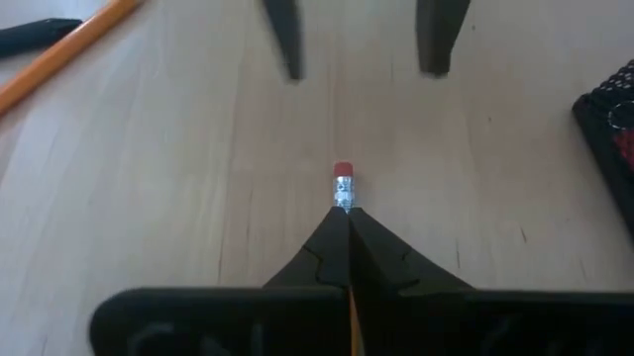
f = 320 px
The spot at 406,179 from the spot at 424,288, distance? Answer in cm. 7.7
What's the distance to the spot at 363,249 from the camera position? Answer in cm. 8.3
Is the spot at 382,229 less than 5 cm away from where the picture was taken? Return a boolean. False
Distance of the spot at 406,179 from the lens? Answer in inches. 5.2
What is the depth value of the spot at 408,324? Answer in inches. 2.2
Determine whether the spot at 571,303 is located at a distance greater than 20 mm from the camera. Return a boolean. True
